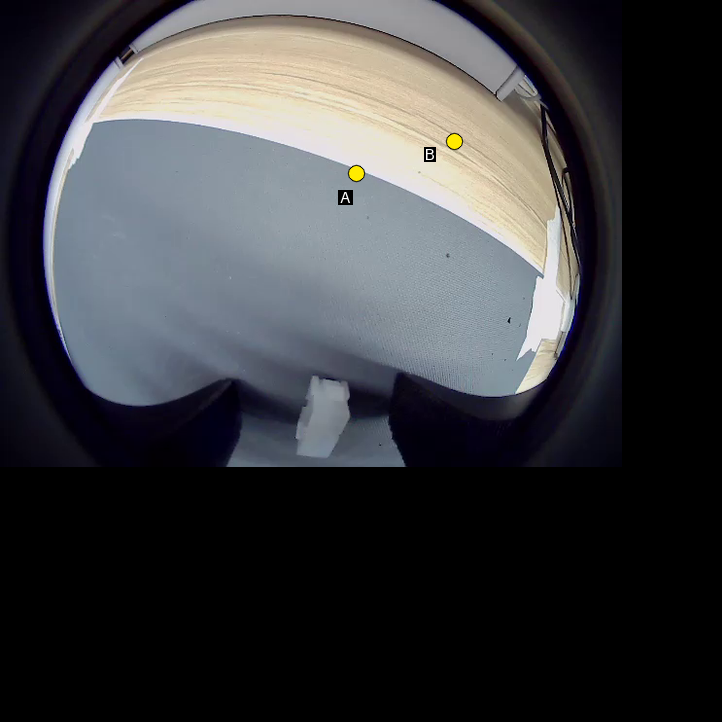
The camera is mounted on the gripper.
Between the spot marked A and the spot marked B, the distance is 4.5 cm.
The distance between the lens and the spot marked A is 8.5 cm.
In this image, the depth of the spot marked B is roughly 8.6 cm.
